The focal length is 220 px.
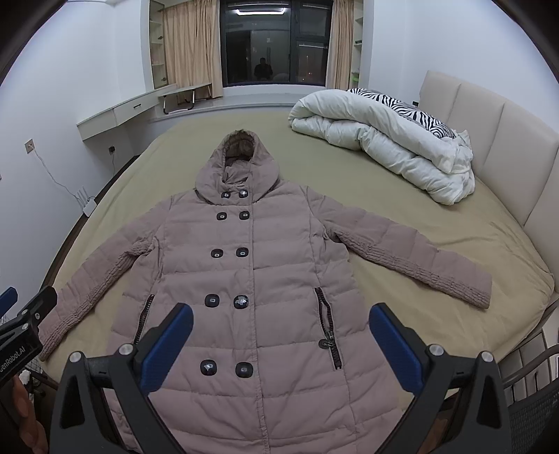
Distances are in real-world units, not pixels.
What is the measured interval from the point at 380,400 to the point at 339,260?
262 millimetres

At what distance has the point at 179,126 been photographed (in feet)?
3.70

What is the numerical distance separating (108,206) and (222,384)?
686mm

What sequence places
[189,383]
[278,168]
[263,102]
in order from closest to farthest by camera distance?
1. [189,383]
2. [278,168]
3. [263,102]

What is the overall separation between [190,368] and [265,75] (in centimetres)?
294.4

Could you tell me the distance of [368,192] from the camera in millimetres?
607

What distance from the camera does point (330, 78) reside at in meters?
2.00

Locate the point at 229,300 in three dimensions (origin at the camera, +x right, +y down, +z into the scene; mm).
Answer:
(-84, 100, 330)

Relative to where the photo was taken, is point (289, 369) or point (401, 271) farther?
point (401, 271)

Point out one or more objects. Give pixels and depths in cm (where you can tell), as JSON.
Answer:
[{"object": "rolled white duvet", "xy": [384, 139], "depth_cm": 69.2}, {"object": "dark mesh basket", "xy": [534, 411]}]

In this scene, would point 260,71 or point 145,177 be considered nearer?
point 145,177

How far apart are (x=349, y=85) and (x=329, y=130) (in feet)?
6.13

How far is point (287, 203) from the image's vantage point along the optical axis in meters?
0.51

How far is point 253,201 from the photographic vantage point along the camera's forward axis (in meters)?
0.52

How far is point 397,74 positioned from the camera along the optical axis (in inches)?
56.66

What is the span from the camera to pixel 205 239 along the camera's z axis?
431mm

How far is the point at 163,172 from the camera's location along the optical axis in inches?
27.28

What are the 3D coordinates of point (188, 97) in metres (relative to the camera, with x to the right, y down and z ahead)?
(-1.094, -1.674, 1.916)
